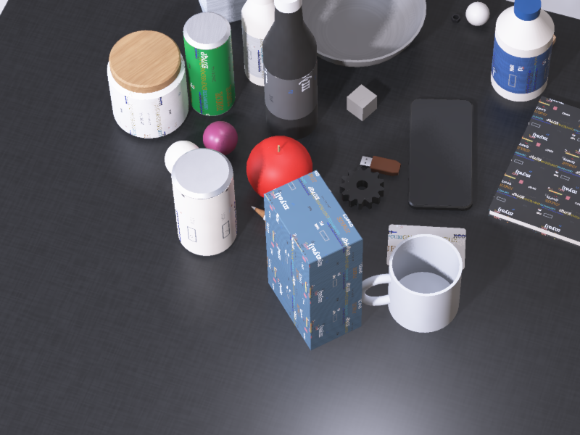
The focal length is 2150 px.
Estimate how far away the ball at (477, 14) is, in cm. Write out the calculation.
Physical span ≈ 2.7 cm
Edges: (465, 14), (489, 14)
Span in pixels = 489 − 465 = 24 px
Depth = focal length × physical span / span in pixels = 2150 × 2.7 / 24 = 241.9 cm
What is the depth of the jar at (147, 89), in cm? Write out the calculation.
Physical span ≈ 12.4 cm
Edges: (141, 30), (153, 137)
Span in pixels = √((153 − 141)² + (137 − 30)²) = 108 px
Depth = focal length × physical span / span in pixels = 2150 × 12.4 / 108 = 246.9 cm
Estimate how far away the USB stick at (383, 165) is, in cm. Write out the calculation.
Physical span ≈ 4.5 cm
Edges: (361, 161), (399, 169)
Span in pixels = √((399 − 361)² + (169 − 161)²) = 39 px
Depth = focal length × physical span / span in pixels = 2150 × 4.5 / 39 = 248.1 cm
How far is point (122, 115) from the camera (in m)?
2.452
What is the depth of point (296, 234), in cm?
219.2
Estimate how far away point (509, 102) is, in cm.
249.6
